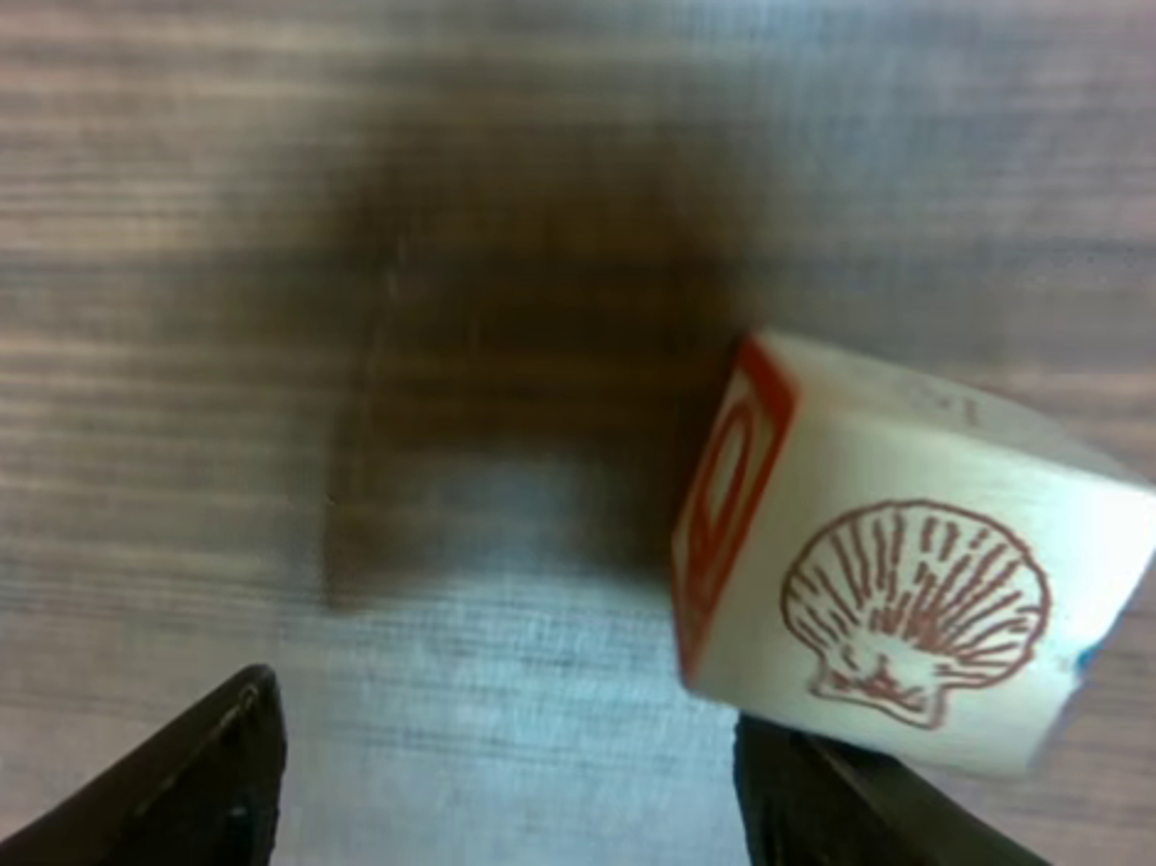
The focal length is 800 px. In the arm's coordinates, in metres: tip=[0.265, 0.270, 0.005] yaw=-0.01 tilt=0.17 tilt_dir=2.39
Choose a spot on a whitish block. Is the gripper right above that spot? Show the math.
Whitish block: pixel (916, 542)
Where the gripper would land: (517, 650)
Error right in the picture ≈ 0.036 m
Error up in the picture ≈ 0.033 m
Picture right, in the arm's axes = (cos(yaw), sin(yaw)) = (cos(-0.01), sin(-0.01)) = (1.000, -0.010)
Picture up, in the arm's axes = (-sin(yaw), cos(yaw)) = (0.010, 1.000)
Move = error right × picture right + error up × picture up = 0.036 × (1.000, -0.010) + 0.033 × (0.010, 1.000) = (0.036, 0.033) m
New position = tip + move = (0.265, 0.270) + (0.036, 0.033) = (0.301, 0.303) m
Distance to move = √(0.036² + 0.033²) = 0.049 m
Lined up (within 0.02 m)? 0.049 ≥ 0.02, so no
